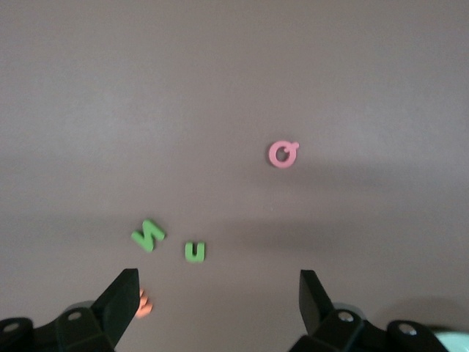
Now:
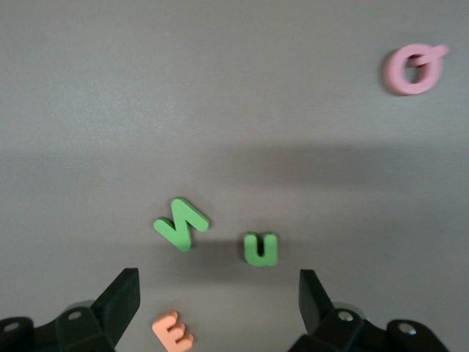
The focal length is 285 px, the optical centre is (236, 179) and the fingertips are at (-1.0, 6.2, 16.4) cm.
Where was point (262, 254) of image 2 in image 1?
[195, 254]
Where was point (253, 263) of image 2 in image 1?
[190, 260]
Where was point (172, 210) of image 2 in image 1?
[143, 227]
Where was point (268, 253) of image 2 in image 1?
[199, 254]
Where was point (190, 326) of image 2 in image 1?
[150, 298]
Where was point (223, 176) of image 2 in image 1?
[174, 207]
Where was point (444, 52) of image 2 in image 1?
[296, 146]
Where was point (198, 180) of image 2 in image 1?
[160, 208]
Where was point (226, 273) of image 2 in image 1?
[173, 265]
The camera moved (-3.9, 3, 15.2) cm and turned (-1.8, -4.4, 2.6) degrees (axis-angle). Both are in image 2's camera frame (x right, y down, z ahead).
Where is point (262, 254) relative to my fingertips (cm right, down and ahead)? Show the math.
In image 1: (195, 254)
Lens distortion: small
Corrected for the turn = (195, 254) rotated by (1.8, 4.4, -2.6) degrees = (221, 245)
Parallax in x = 221 − 262 = -41 px
Pixels from centre = 221 − 236 = -15 px
Depth = (focal length × move right − pixels from centre × move ahead) ÷ parallax = (285 × (-3.9) − (-15) × 15.2) ÷ (-41) = (-1111.5 − (-228)) ÷ (-41) = -883.5 ÷ (-41) = 21.5 cm
Right of the camera = (x − centre x) × depth ÷ focal length = (262 − 236) × 21.5 ÷ 285 = 2.0 cm
Down from the camera = (y − centre y) × depth ÷ focal length = (254 − 179) × 21.5 ÷ 285 = 5.7 cm
From the fingertips = (right, down, depth) − fingertips = (2.0, 5.7, 21.5) − (-1.0, 6.2, 16.4) = (3.0, -0.5, 5.1) cm
Between the fingers? no
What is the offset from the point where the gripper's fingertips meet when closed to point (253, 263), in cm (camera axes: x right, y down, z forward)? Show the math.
In image 1: (190, 260)
Lens distortion: small
Corrected for the turn = (190, 260) rotated by (1.8, 4.4, -2.6) degrees = (216, 251)
Parallax in x = 216 − 253 = -37 px
Pixels from centre = 216 − 236 = -20 px
Depth = (focal length × move right − pixels from centre × move ahead) ÷ parallax = (285 × (-3.9) − (-20) × 15.2) ÷ (-37) = (-1111.5 − (-304)) ÷ (-37) = -807.5 ÷ (-37) = 21.8 cm
Right of the camera = (x − centre x) × depth ÷ focal length = (253 − 236) × 21.8 ÷ 285 = 1.3 cm
Down from the camera = (y − centre y) × depth ÷ focal length = (263 − 179) × 21.8 ÷ 285 = 6.4 cm
From the fingertips = (right, down, depth) − fingertips = (1.3, 6.4, 21.8) − (-1.0, 6.2, 16.4) = (2.3, 0.2, 5.4) cm
Between the fingers? no
